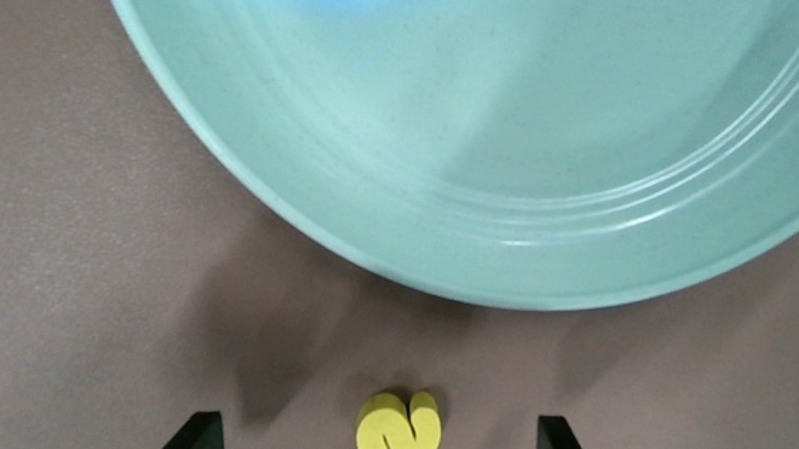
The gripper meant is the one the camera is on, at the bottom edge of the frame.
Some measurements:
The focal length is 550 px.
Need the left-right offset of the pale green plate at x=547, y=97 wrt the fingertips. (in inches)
1.7 inches to the right
